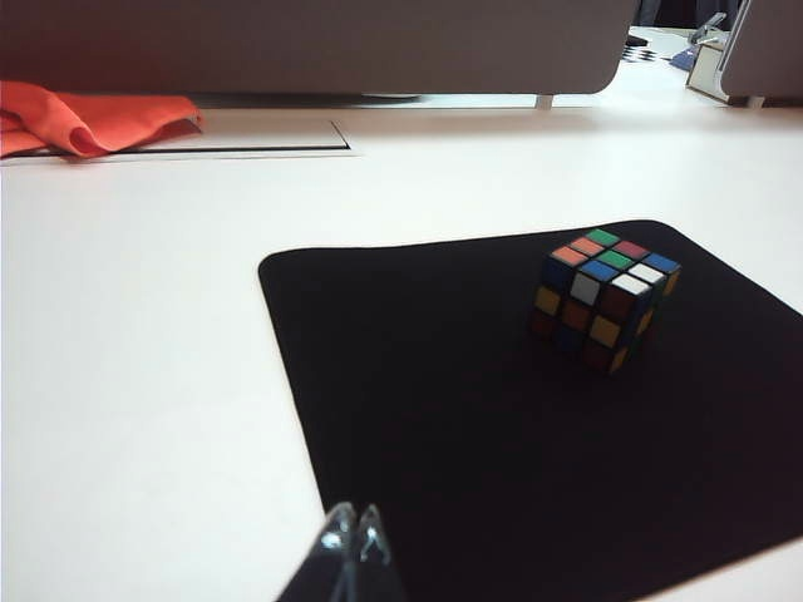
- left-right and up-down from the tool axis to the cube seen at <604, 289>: Right: 11.1 cm, then down: 6.4 cm.
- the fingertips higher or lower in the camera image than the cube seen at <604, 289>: Lower.
